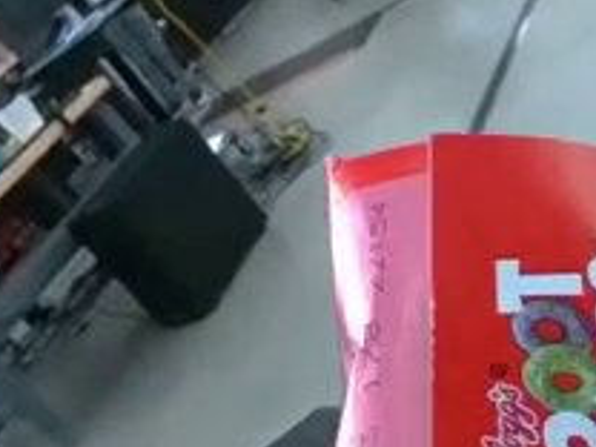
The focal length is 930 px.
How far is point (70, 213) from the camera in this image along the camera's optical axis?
3.60 m

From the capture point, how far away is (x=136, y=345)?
3830 mm

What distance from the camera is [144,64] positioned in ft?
13.34

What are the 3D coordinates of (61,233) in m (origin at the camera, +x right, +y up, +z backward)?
(-0.868, -0.046, -3.632)

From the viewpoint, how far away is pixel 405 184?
0.10 meters

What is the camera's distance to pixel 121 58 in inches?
158.76

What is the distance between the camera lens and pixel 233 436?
273.8 centimetres

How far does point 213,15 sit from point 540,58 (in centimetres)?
226.0

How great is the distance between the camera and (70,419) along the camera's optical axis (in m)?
3.65

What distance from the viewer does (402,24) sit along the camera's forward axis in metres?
5.09

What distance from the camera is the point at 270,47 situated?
18.978 feet

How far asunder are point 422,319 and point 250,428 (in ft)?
8.83

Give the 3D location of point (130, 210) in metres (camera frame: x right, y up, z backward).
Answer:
(-0.580, 0.039, -3.424)

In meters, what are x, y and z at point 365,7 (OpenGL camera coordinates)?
(0.422, 1.281, -5.634)

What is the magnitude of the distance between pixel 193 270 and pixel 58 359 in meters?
0.85

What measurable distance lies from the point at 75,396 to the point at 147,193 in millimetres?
922
